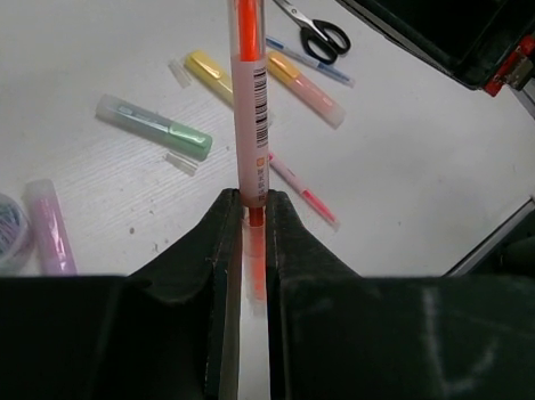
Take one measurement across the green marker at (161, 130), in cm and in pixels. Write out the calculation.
Physical size ≈ 11.7 cm
Endpoints: (99, 105), (208, 150)
Size in pixels = √((208 - 99)² + (150 - 105)²) = 118 px
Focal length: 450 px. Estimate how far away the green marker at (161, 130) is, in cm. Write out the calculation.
Depth = focal length · physical size / size in pixels = 450 · 11.7 / 118 = 44.6 cm
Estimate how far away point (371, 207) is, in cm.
49.9
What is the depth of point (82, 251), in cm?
38.7
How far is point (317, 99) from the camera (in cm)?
52.3
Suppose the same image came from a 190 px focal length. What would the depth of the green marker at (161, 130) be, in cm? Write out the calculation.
Depth = focal length · physical size / size in pixels = 190 · 11.7 / 118 = 18.8 cm
